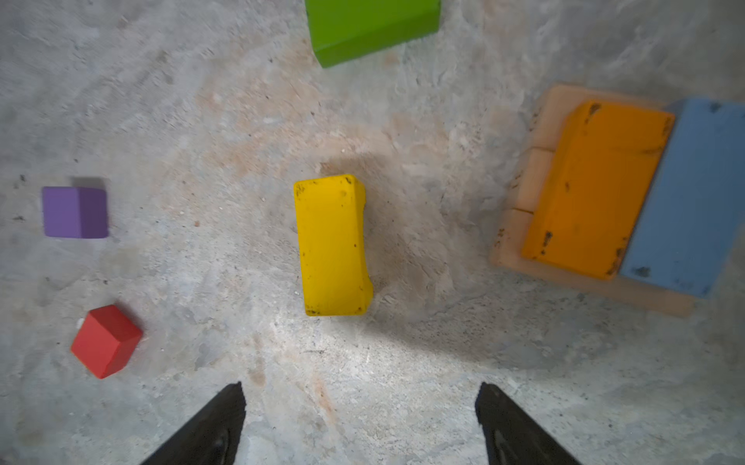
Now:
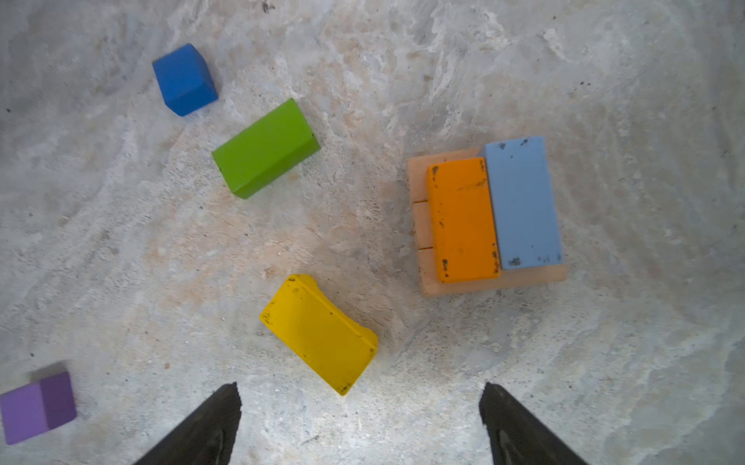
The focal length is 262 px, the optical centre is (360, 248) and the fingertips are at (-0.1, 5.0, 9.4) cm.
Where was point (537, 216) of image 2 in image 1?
[705, 228]
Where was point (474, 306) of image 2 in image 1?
[543, 300]
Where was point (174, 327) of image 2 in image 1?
[211, 188]
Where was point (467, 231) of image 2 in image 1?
[594, 210]
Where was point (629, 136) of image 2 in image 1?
out of view
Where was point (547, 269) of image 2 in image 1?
[669, 296]
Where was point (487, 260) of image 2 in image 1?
[605, 256]
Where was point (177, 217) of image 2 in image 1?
[242, 63]
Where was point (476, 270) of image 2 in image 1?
[584, 261]
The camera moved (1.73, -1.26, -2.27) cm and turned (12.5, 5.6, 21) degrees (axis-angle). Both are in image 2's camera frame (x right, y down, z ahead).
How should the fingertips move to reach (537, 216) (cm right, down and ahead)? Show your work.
Same point in image 1: (705, 228)
Lens distortion: small
With the camera's turn undone = (705, 228) rotated by (-12.5, -5.6, -21) degrees = (617, 182)
Parallax in x = 617 − 537 = 80 px
Pixels from centre = 617 − 360 = 257 px
Depth = (focal length × move right − pixels from centre × move ahead) ÷ parallax = (262 × 1.73 − 257 × (-2.27)) ÷ 80 = (453.26 − (-583.39)) ÷ 80 = 1036.65 ÷ 80 = 13.0 cm
Right of the camera = (x − centre x) × depth ÷ focal length = (537 − 360) × 13.0 ÷ 262 = 8.8 cm
Down from the camera = (y − centre y) × depth ÷ focal length = (216 − 248) × 13.0 ÷ 262 = -1.6 cm
Offset = (right, down, depth) − fingertips = (8.8, -1.6, 13.0) − (-0.1, 5.0, 9.4) = (8.9, -6.6, 3.6) cm
Between the fingers? no
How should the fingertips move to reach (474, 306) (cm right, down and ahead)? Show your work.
Same point in image 1: (543, 300)
Lens distortion: small
With the camera's turn undone = (543, 300) rotated by (-12.5, -5.6, -21) degrees = (530, 291)
Parallax in x = 530 − 474 = 56 px
Pixels from centre = 530 − 360 = 170 px
Depth = (focal length × move right − pixels from centre × move ahead) ÷ parallax = (262 × 1.73 − 170 × (-2.27)) ÷ 56 = (453.26 − (-385.9)) ÷ 56 = 839.16 ÷ 56 = 15.0 cm
Right of the camera ≈ 6.6 cm
Down from the camera ≈ 3.1 cm
Offset = (right, down, depth) − fingertips = (6.6, 3.1, 15.0) − (-0.1, 5.0, 9.4) = (6.7, -1.9, 5.6) cm
Between the fingers? no
